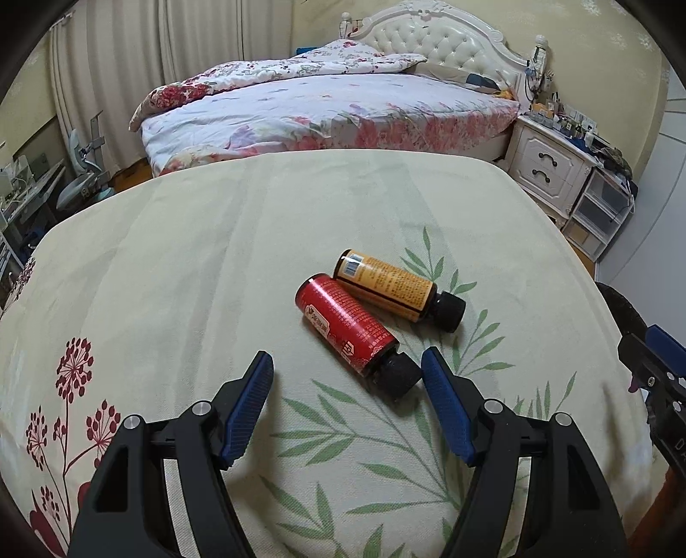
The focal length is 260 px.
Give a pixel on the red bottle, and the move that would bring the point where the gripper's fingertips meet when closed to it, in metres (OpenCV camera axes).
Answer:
(349, 329), offset (0.001, -0.017, -0.015)

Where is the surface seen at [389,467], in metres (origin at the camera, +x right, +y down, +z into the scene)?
(0.018, 0.078, 0.095)

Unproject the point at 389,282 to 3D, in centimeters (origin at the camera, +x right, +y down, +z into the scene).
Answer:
(2.1, -0.3, 13.0)

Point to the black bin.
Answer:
[621, 307]

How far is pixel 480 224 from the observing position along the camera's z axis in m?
0.20

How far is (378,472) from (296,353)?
0.231ft

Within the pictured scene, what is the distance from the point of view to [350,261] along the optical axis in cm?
13.7

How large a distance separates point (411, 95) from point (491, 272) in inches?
31.03

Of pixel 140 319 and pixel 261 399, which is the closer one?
pixel 261 399

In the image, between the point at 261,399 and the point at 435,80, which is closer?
the point at 261,399

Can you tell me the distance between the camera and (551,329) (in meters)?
0.14

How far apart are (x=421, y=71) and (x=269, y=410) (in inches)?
75.53

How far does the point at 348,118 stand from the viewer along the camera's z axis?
0.45m

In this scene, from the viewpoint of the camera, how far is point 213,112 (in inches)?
18.86

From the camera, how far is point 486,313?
0.472ft

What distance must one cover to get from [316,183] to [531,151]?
5.017 feet

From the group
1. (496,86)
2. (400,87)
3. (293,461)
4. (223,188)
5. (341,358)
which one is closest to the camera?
(293,461)

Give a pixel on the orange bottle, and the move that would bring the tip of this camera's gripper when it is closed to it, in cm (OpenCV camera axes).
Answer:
(388,286), offset (2.1, -3.6, -0.1)

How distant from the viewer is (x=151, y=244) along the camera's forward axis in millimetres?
176

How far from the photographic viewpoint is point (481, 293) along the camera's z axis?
6.04 inches
